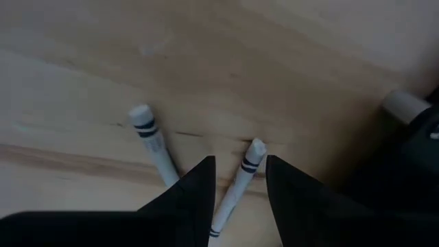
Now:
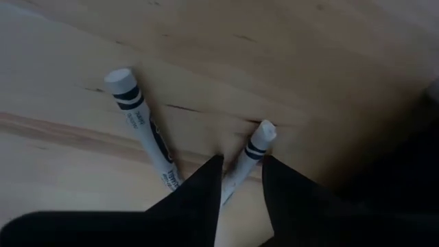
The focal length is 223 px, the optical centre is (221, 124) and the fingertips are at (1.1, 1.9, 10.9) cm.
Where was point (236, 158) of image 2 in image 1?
[234, 174]
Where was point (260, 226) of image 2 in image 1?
[265, 239]
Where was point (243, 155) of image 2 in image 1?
[240, 170]
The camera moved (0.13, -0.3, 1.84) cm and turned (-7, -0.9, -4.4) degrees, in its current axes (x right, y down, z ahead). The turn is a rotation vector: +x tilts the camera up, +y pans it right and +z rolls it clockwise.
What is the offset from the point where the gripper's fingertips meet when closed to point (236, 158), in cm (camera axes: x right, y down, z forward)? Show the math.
Same point in image 1: (234, 174)
Lens distortion: small
With the camera's turn undone = (234, 174) rotated by (7, 0.9, 4.4) degrees = (234, 147)
Parallax in y = 147 − 158 = -11 px
Pixels from centre = 147 − 124 = 23 px
Depth = (focal length × move down − pixels from centre × move ahead) / parallax = (223 × (-0.3) − 23 × 1.84) / (-11) = (-66.9 − 42.32) / (-11) = -109.22 / (-11) = 9.9 cm
Right of the camera = (x − centre x) × depth / focal length = (236 − 221) × 9.9 / 223 = 0.7 cm
Down from the camera = (y − centre y) × depth / focal length = (158 − 124) × 9.9 / 223 = 1.5 cm
Offset = (right, down, depth) − fingertips = (0.7, 1.5, 9.9) − (1.1, 1.9, 10.9) = (-0.4, -0.4, -1.0) cm
Is that point where the fingertips would close? yes
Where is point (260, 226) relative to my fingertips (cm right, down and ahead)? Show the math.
Same point in image 1: (265, 239)
Lens distortion: small
With the camera's turn undone = (265, 239) rotated by (7, 0.9, 4.4) degrees = (259, 210)
Parallax in y = 210 − 226 = -16 px
Pixels from centre = 210 − 124 = 86 px
Depth = (focal length × move down − pixels from centre × move ahead) / parallax = (223 × (-0.3) − 86 × 1.84) / (-16) = (-66.9 − 158.24) / (-16) = -225.14 / (-16) = 14.1 cm
Right of the camera = (x − centre x) × depth / focal length = (260 − 221) × 14.1 / 223 = 2.5 cm
Down from the camera = (y − centre y) × depth / focal length = (226 − 124) × 14.1 / 223 = 6.4 cm
Offset = (right, down, depth) − fingertips = (2.5, 6.4, 14.1) − (1.1, 1.9, 10.9) = (1.4, 4.5, 3.2) cm
Is that point where the fingertips would close? no
